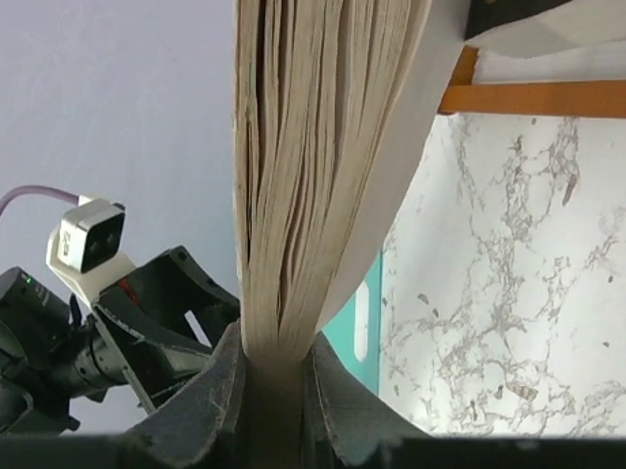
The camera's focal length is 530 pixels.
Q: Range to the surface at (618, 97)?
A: 30 centimetres.
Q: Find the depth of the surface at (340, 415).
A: 8 centimetres.
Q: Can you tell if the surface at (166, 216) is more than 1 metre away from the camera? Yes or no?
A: No.
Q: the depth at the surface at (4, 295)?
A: 37 centimetres.
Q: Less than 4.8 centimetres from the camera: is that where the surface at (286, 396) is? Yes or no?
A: No.
